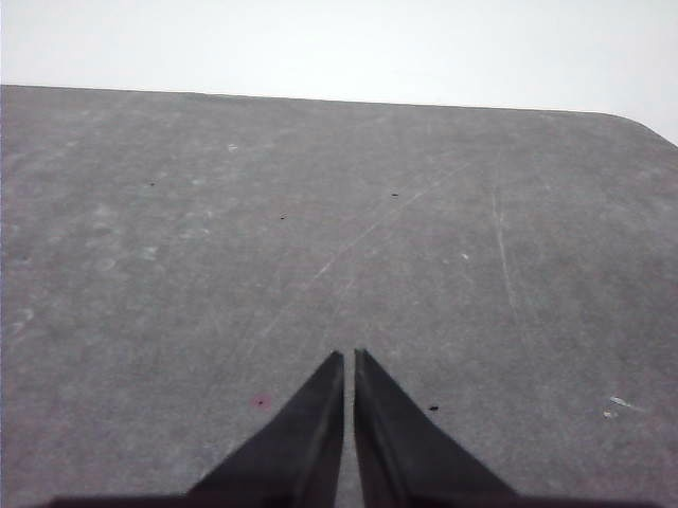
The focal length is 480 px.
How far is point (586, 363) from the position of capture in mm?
284

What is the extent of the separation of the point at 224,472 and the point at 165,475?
16.8 cm

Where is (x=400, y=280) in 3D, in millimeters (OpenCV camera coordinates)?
(38, 20, 343)

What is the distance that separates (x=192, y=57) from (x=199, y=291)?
0.468m

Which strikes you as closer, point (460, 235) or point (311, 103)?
point (460, 235)

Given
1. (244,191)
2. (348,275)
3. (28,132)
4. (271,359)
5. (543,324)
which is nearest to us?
(271,359)

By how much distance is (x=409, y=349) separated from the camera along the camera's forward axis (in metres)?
0.286

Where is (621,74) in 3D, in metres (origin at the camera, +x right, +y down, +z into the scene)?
(0.376, -0.245, 0.662)

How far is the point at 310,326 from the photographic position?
29.8 cm

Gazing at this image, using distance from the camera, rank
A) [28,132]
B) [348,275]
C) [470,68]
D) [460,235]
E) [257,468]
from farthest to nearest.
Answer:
[470,68]
[28,132]
[460,235]
[348,275]
[257,468]

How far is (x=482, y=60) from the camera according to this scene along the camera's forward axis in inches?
25.91

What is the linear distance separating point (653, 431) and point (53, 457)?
291 millimetres

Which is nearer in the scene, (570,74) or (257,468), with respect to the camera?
(257,468)

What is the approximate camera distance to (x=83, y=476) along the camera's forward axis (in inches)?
8.28

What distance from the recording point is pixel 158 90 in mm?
686

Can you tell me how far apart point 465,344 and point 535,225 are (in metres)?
0.176

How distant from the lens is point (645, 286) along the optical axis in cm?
35.2

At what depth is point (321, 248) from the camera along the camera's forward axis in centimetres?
37.1

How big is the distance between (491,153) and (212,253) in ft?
1.150

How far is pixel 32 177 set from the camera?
44.3 centimetres

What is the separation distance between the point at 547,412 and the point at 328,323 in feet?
0.433

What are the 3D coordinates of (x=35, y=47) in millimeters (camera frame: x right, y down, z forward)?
(-425, -280, 651)

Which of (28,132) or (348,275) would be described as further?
(28,132)
